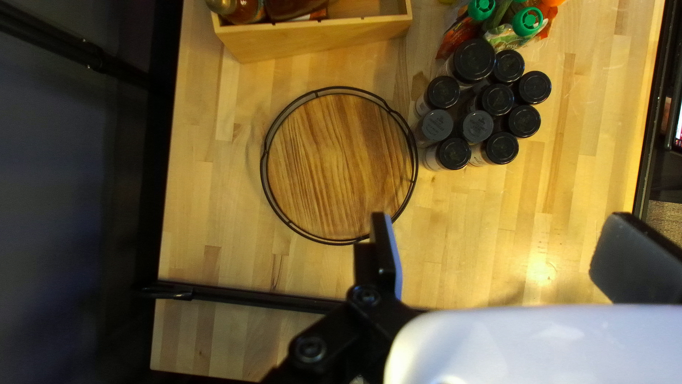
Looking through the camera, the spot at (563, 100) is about 60 centimetres away.
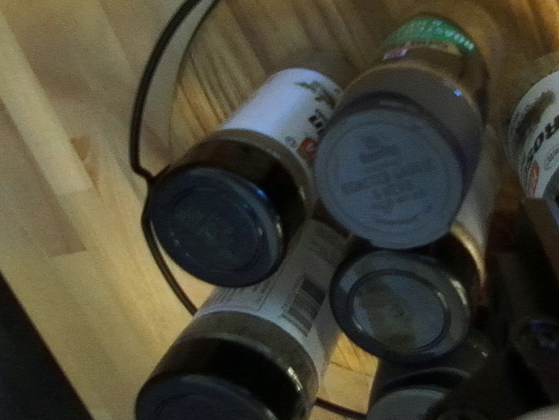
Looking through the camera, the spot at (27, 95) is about 39 centimetres away.
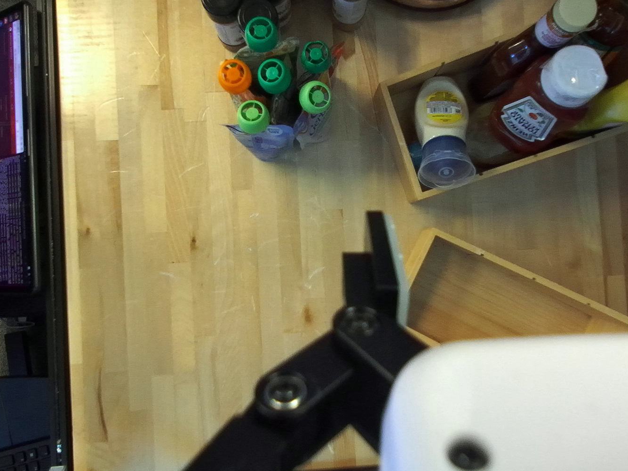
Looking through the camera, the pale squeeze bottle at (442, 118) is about 56 centimetres away.
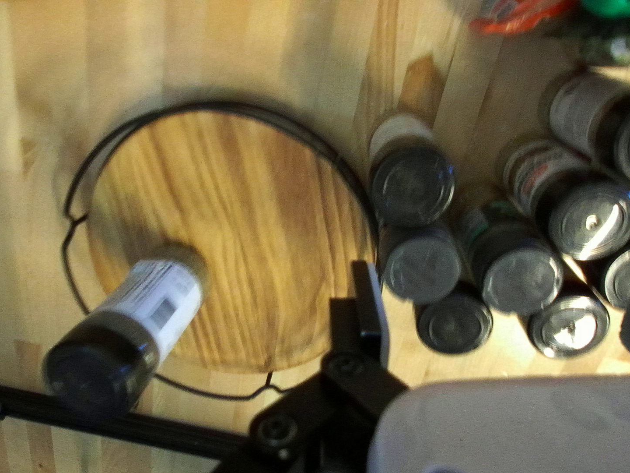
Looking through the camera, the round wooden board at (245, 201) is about 34 centimetres away.
